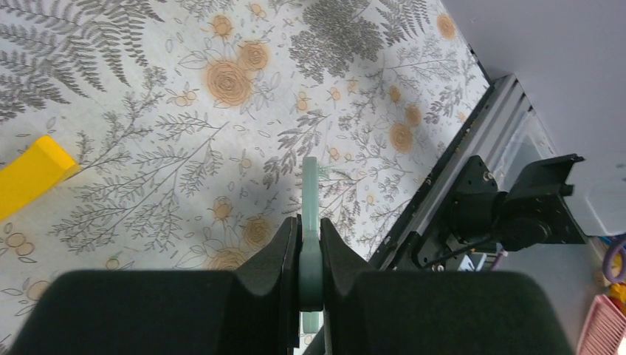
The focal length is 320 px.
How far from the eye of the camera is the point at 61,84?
23.2cm

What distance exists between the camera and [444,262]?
400 millimetres

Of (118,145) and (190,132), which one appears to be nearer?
(118,145)

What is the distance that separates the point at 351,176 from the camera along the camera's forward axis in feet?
1.165

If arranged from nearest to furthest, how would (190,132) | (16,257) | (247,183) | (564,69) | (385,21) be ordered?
(16,257) < (190,132) < (247,183) < (385,21) < (564,69)

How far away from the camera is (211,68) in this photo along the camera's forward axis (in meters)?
0.290

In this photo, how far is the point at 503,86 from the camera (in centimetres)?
55.0

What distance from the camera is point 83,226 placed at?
0.228 meters

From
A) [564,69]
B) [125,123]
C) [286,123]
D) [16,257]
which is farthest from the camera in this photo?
[564,69]

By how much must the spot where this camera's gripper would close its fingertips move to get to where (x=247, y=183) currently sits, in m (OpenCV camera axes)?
(-0.060, -0.017, 0.145)

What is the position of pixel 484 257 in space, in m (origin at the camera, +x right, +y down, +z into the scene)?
(0.245, 0.110, 0.453)

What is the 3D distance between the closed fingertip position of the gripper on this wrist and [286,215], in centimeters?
16.3

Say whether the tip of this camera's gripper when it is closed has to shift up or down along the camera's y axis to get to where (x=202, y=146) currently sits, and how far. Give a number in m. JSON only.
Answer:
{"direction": "up", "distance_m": 0.049}

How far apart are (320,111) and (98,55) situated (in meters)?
0.202

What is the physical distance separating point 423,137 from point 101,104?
35.9 centimetres

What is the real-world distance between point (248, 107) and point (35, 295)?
0.213 meters

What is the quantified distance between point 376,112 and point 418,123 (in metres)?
0.074

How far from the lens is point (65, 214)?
22.3 cm

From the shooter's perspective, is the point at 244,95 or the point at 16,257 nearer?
the point at 16,257

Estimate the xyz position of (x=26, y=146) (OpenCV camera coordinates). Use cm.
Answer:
(-20.0, -2.4, 21.7)

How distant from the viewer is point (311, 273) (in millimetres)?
99

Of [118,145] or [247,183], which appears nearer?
[118,145]

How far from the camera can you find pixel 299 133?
32.8 cm

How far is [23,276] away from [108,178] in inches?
3.19

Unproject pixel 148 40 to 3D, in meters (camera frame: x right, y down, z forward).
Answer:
(-0.141, -0.119, 0.265)

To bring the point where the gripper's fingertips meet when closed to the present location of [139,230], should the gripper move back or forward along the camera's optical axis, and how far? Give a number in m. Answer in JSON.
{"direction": "forward", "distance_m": 0.096}

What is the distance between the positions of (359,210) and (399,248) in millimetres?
80
